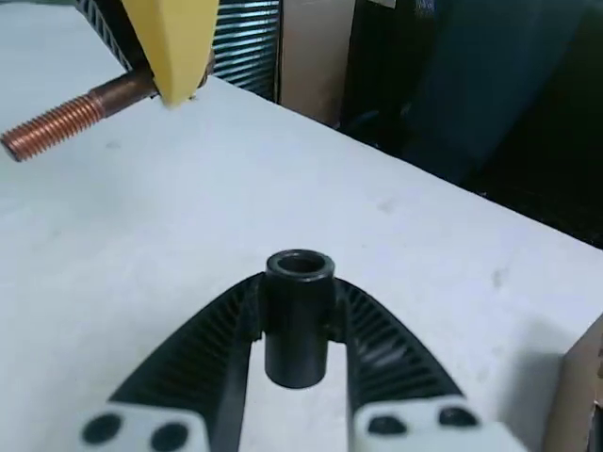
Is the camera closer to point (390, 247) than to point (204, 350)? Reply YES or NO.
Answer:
NO
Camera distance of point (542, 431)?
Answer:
Depth: 0.241 metres.
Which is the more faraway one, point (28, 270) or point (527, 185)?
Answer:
Point (527, 185), I'd say.
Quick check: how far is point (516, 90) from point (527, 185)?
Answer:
About 0.205 metres.
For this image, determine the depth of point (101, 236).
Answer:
I'd estimate 0.281 metres.
